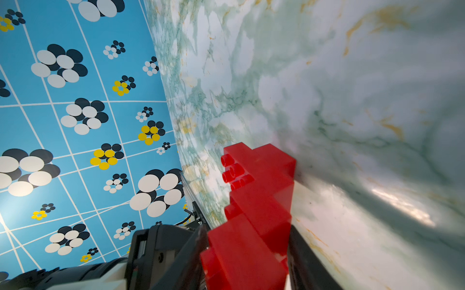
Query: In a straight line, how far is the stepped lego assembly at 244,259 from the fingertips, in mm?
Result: 35
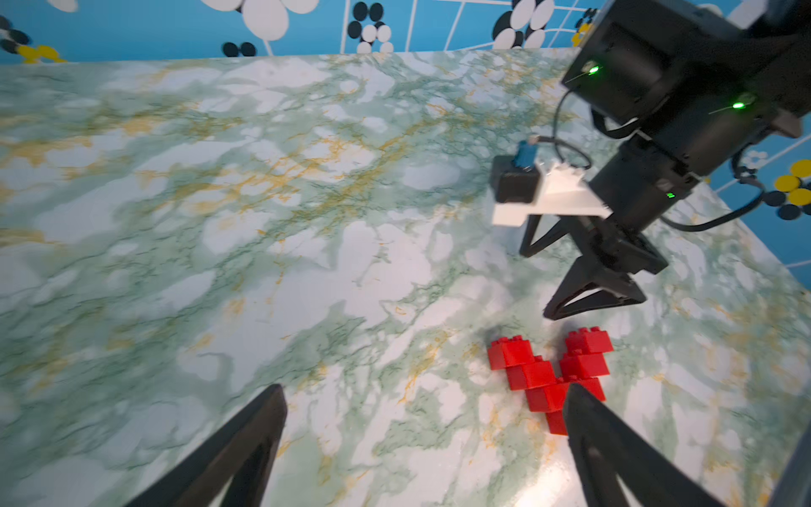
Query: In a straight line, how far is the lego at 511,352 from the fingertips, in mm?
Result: 198
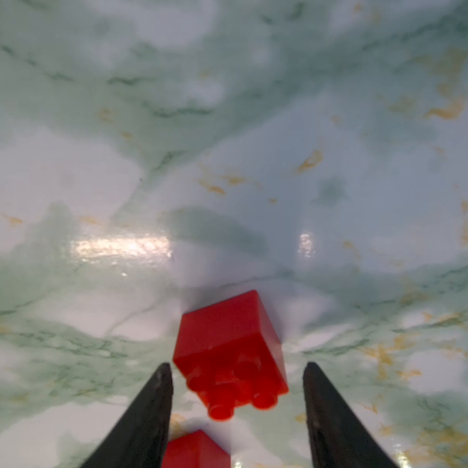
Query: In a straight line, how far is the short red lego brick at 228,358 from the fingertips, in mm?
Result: 15
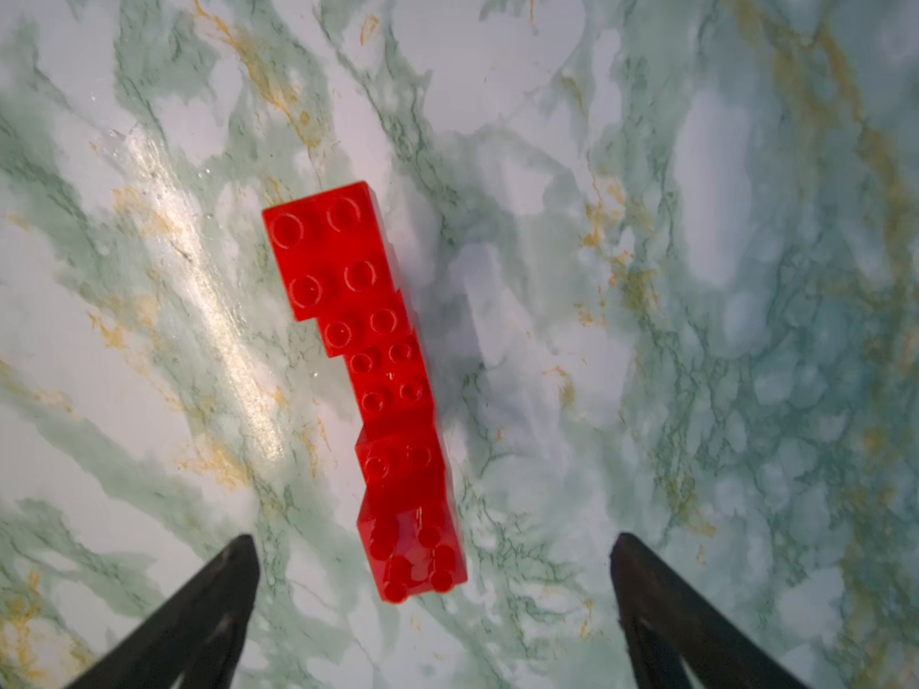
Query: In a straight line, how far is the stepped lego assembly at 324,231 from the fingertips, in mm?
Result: 86
